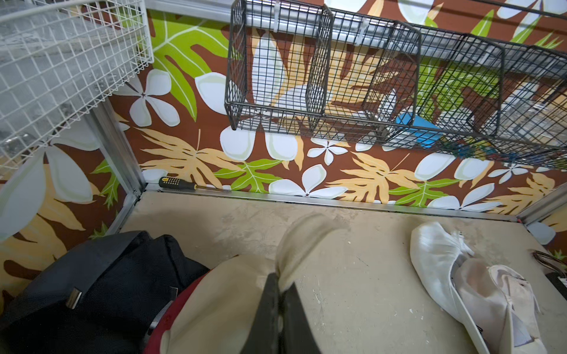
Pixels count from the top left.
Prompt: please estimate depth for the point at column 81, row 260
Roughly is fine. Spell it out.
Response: Twenty-nine centimetres

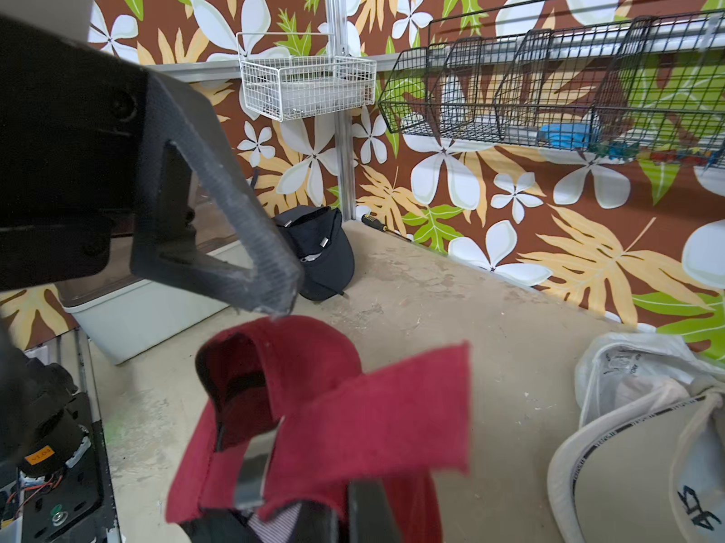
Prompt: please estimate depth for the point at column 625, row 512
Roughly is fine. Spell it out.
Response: Twenty-nine centimetres

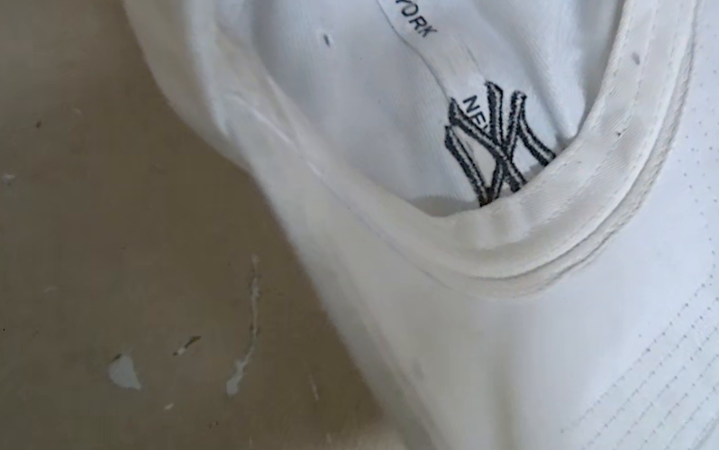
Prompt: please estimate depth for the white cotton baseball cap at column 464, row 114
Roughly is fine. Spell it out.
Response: Seventeen centimetres

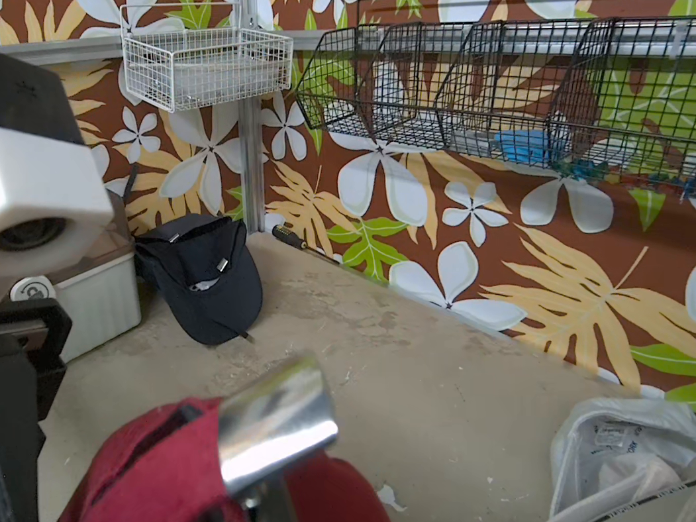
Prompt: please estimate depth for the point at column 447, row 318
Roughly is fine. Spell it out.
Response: Seventy-seven centimetres

